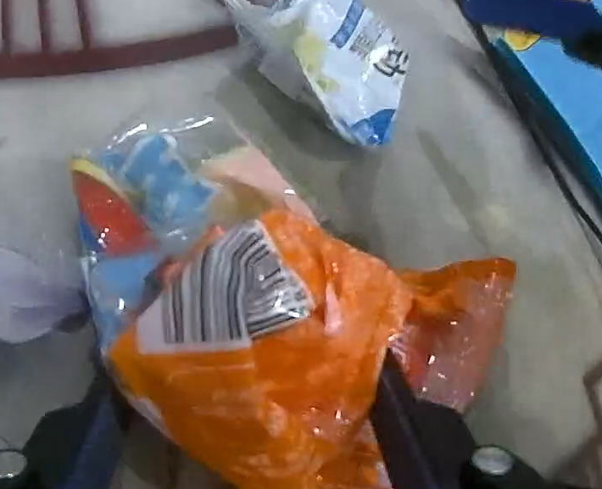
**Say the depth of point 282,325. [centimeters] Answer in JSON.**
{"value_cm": 9.9}

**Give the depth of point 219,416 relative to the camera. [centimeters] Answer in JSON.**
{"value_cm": 9.9}

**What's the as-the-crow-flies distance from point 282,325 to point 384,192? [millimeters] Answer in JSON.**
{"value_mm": 114}

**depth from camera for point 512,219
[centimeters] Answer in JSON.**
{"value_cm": 24.2}

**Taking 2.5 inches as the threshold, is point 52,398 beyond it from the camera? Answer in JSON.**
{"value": true}

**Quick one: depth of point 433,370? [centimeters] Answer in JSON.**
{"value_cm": 13.8}

